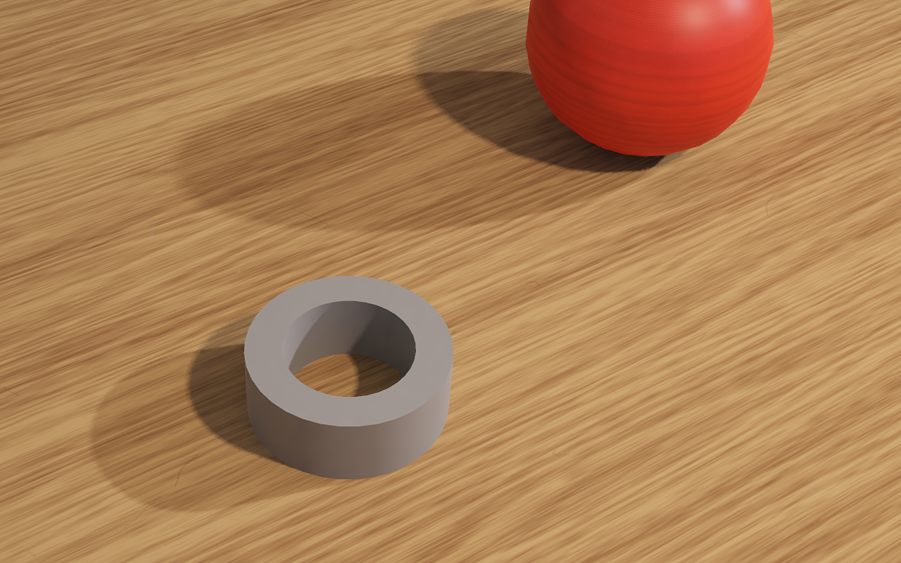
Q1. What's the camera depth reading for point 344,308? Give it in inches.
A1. 14.0 inches

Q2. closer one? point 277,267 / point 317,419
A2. point 317,419

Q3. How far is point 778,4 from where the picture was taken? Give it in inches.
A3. 19.7 inches

